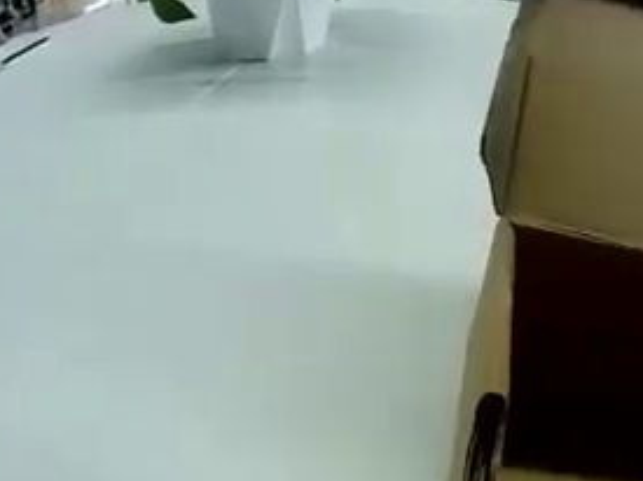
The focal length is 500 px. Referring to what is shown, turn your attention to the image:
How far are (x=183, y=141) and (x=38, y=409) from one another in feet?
0.788

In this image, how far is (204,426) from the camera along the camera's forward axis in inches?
7.63

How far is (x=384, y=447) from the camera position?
17.9 centimetres

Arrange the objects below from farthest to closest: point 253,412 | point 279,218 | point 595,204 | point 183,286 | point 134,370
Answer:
point 279,218 > point 183,286 > point 134,370 > point 253,412 > point 595,204

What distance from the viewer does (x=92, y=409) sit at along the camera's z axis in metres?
0.205

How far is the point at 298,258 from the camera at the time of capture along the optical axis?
0.880ft

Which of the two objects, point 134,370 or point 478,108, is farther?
point 478,108

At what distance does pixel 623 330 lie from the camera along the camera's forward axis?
130 mm

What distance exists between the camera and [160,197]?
1.075 ft

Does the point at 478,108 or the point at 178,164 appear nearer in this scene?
the point at 178,164

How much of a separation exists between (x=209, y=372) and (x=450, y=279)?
0.421ft

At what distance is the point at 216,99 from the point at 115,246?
207 mm

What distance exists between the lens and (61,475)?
18.1 cm

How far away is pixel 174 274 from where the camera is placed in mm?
267

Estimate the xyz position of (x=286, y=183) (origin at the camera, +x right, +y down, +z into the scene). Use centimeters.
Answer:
(-2.4, -3.8, 32.6)

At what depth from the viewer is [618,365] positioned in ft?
0.452

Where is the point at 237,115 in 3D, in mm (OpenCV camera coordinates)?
(-76, -109, 416)

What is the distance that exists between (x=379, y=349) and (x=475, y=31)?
55.8cm

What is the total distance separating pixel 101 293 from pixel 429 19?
587 millimetres

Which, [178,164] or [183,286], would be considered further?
[178,164]

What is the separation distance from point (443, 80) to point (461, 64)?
6.4 cm

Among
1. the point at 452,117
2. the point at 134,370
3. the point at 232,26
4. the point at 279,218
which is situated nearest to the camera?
the point at 134,370

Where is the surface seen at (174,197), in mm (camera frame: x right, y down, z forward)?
(-100, -33, 326)
